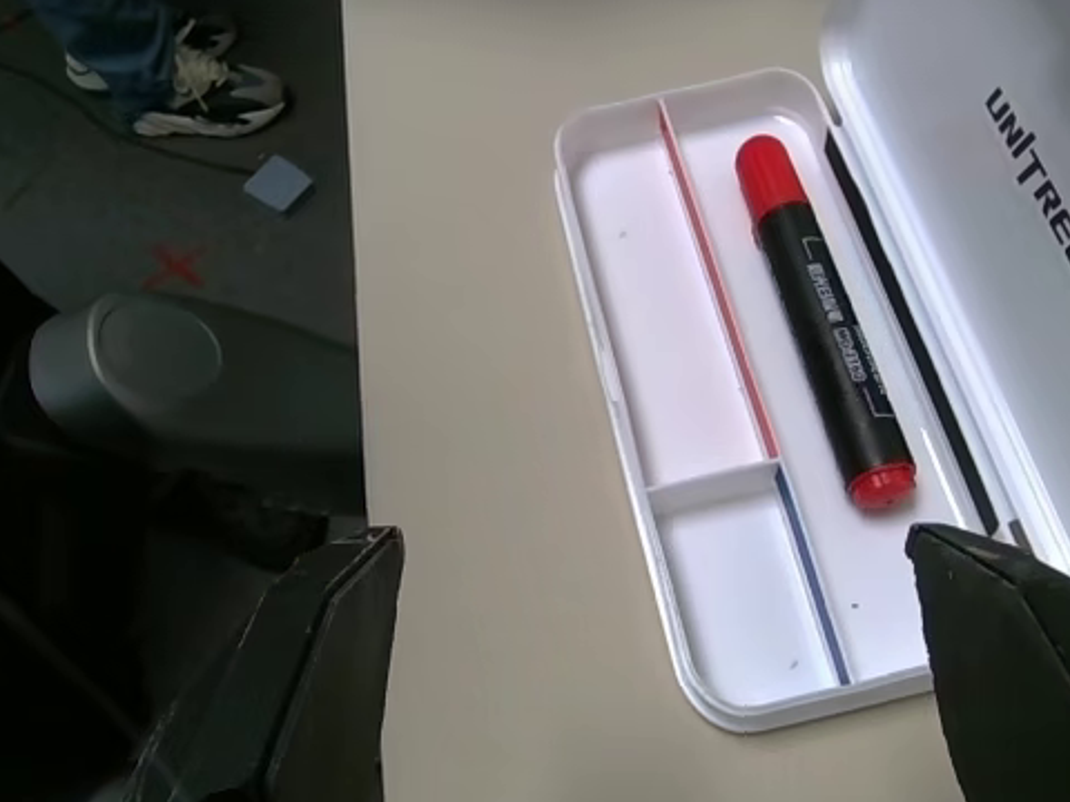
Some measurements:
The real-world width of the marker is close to 1.7 cm.
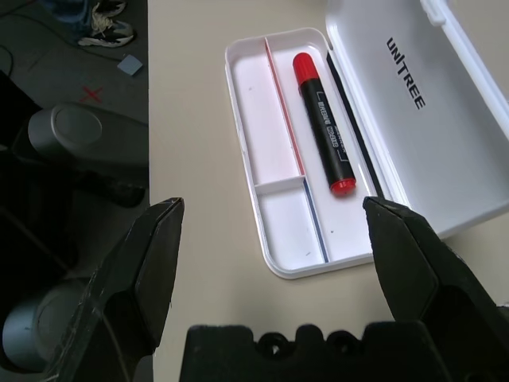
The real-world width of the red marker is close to 1.6 cm.
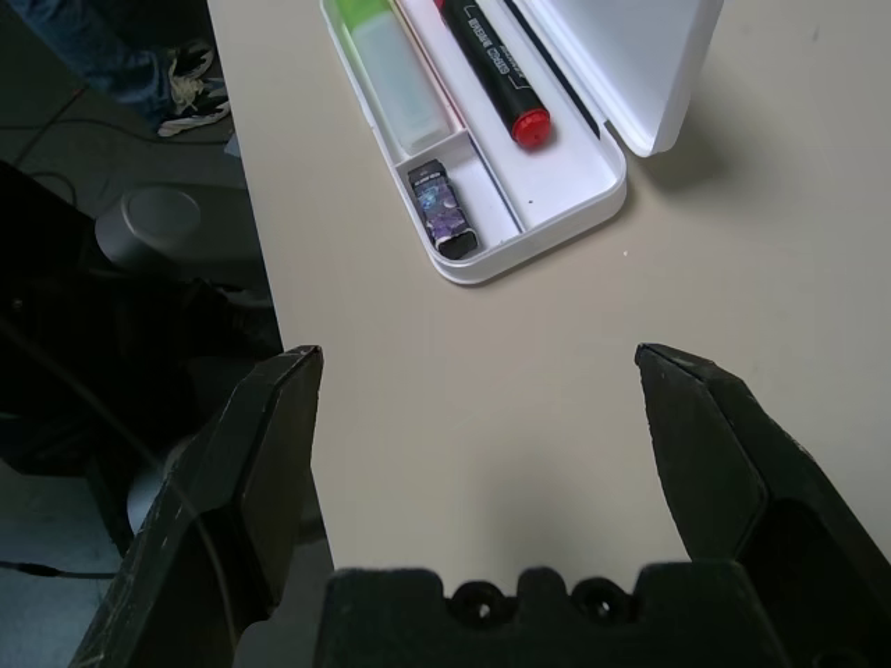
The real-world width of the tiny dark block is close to 1.7 cm.
